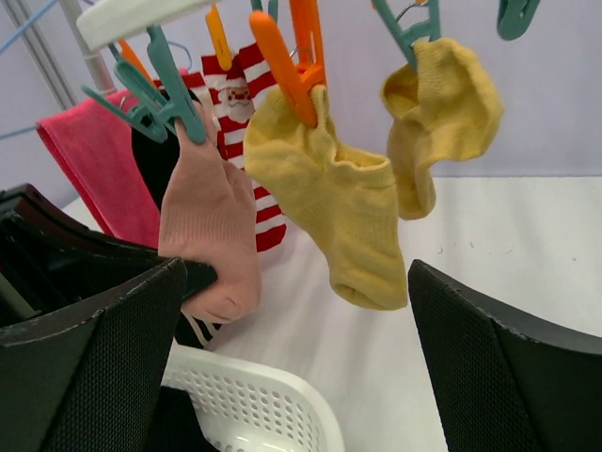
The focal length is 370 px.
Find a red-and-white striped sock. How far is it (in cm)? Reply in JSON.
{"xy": [229, 88], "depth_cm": 42.7}
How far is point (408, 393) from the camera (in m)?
0.34
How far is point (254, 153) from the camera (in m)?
0.20
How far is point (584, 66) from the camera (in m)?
0.51
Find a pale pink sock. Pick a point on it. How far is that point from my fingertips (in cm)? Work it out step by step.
Where the fingertips would meet: pixel (295, 270), depth ≈ 14.9 cm
Pale pink sock: pixel (208, 209), depth ≈ 24.3 cm
Forward = object depth - fingertip depth = 24.3 - 14.9 = 9.4 cm
Right of the fingertips ≈ -5.9 cm
Down from the fingertips ≈ -2.9 cm
Distance = √(forward² + right² + down²) = √(9.4² + (-5.9)² + (-2.9)²) = 11.5 cm
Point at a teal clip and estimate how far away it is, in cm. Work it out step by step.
Position in the image: (514, 16)
Edges: (498, 20), (531, 20)
Apparent span = 531 - 498 = 33 px
True span ≈ 1.7 cm
Depth = focal length · true span / apparent span = 370 · 1.7 / 33 = 19.1 cm
